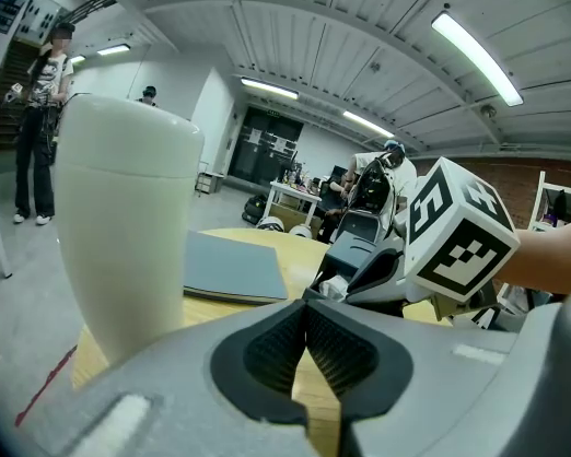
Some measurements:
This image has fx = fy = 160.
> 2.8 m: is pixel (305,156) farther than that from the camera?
yes
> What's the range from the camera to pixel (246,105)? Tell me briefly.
Close to 3.81 m.
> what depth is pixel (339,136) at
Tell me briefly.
Roughly 3.90 m from the viewpoint.
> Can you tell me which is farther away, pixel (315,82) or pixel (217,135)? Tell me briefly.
Pixel (217,135), by depth.
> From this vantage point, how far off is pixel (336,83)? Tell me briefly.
Roughly 2.36 m.
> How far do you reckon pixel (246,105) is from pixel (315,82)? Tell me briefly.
About 2.12 m.
